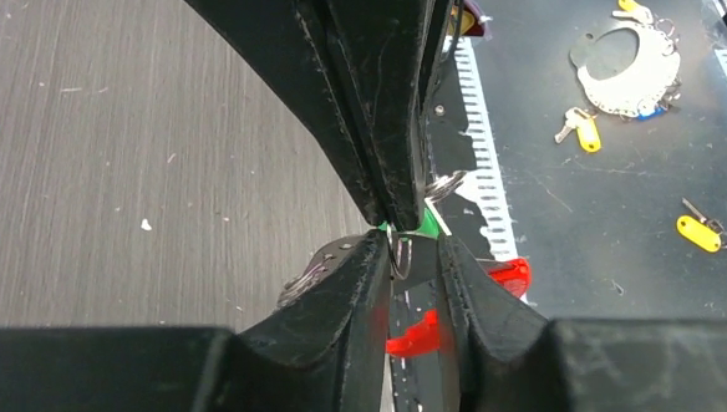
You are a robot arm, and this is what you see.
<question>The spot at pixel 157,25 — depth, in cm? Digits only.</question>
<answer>55.0</answer>
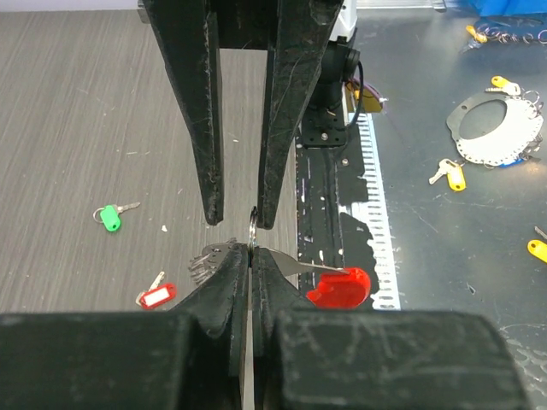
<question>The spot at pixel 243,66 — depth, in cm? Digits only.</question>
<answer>68.7</answer>
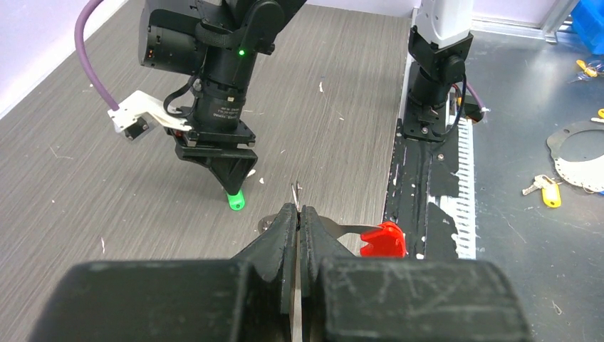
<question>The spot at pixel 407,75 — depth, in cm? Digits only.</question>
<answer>61.3</answer>
